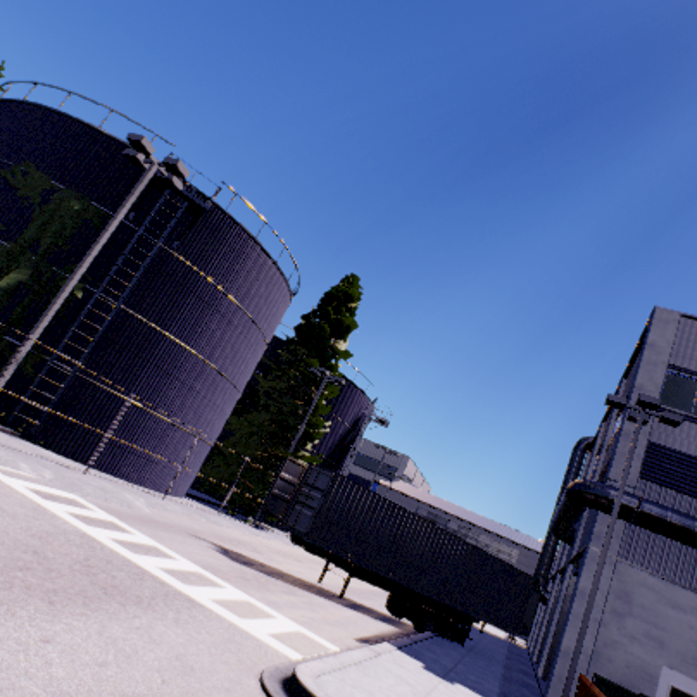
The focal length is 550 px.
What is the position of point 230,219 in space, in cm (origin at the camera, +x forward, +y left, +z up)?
(2559, 547, 602)

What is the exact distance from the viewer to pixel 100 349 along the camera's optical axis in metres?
22.5

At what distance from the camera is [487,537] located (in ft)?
211

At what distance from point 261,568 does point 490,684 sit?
25.2 ft

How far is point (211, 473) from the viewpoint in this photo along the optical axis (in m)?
35.0

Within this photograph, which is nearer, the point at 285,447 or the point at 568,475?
the point at 285,447

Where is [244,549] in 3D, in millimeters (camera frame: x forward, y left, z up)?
(21367, 3899, -7518)

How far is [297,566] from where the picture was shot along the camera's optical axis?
79.6 feet

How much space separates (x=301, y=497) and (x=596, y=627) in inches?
421

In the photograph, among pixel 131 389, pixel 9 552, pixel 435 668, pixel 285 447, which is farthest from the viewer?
pixel 285 447

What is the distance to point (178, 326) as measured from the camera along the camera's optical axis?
24.5 metres

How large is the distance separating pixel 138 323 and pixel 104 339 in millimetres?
1462

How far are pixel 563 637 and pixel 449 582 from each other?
4401 millimetres

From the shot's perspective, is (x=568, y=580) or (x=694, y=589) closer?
(x=694, y=589)

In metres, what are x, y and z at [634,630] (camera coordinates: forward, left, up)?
(18.37, -9.43, -9.25)

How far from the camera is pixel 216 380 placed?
2711 cm

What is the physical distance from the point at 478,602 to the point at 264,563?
868 centimetres

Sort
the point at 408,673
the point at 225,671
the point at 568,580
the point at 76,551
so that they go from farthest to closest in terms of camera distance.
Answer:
the point at 568,580, the point at 408,673, the point at 76,551, the point at 225,671

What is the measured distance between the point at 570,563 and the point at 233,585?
18.7m

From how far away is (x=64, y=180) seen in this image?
22.7 metres

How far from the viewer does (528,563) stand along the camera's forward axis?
62.1m

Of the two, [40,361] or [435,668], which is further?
[40,361]

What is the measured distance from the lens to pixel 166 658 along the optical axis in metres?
7.09
